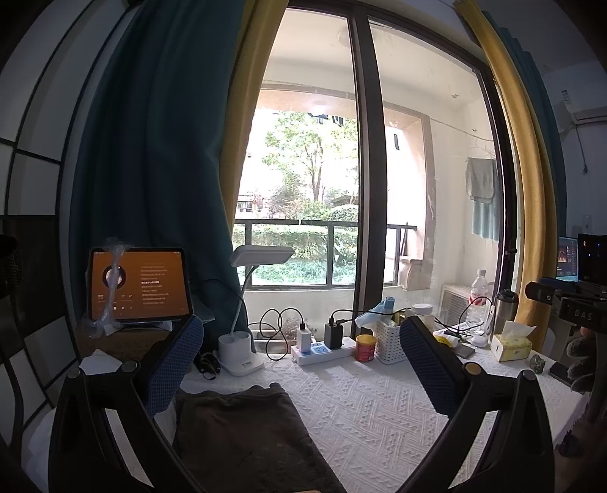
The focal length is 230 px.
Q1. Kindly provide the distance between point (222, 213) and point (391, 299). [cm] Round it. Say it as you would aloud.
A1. Forty-seven centimetres.

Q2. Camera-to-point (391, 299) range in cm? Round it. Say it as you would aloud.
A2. Fifty-eight centimetres.

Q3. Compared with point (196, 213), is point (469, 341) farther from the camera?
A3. Yes.

